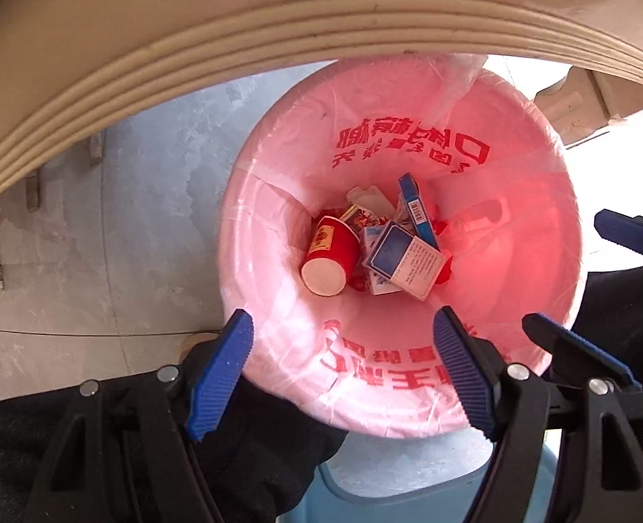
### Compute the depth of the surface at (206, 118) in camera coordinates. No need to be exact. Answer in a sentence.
Looking through the camera, the surface at (206, 118) is about 43 centimetres away.

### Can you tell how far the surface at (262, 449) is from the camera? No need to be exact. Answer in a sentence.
In this image, the depth of the surface at (262, 449) is roughly 19 centimetres.

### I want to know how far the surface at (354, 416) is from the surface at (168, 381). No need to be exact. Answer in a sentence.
Between the surface at (354, 416) and the surface at (168, 381), the distance is 13 centimetres.

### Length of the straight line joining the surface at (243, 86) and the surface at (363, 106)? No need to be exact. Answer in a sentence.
The distance separating the surface at (243, 86) and the surface at (363, 106) is roughly 33 centimetres.

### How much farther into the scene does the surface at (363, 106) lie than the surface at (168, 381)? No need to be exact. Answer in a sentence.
From the camera, the surface at (363, 106) is more distant than the surface at (168, 381) by 13 centimetres.

